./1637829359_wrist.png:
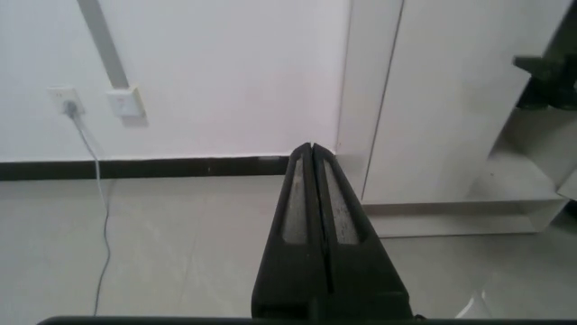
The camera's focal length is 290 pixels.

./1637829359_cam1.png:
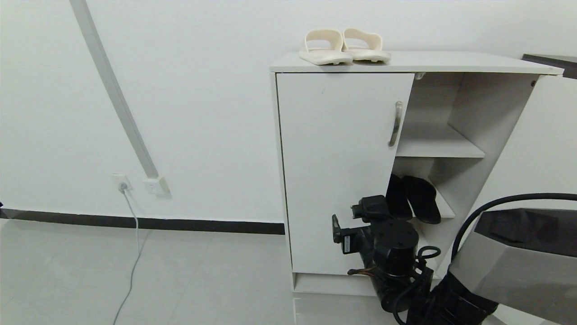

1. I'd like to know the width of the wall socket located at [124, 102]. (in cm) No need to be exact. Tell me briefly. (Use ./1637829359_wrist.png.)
That'd be about 7 cm.
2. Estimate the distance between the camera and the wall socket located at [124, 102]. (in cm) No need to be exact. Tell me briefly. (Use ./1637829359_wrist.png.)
Maybe 65 cm.
